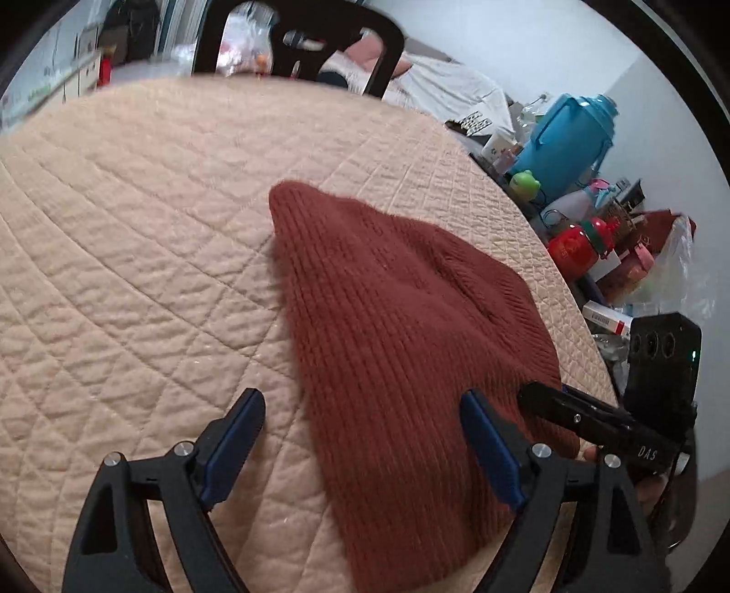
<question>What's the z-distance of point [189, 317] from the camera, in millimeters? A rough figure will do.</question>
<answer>123 mm</answer>
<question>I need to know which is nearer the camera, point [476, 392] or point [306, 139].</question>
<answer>point [476, 392]</answer>
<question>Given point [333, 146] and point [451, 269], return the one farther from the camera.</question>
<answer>point [333, 146]</answer>
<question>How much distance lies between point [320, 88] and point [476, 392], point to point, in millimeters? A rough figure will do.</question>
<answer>462 mm</answer>
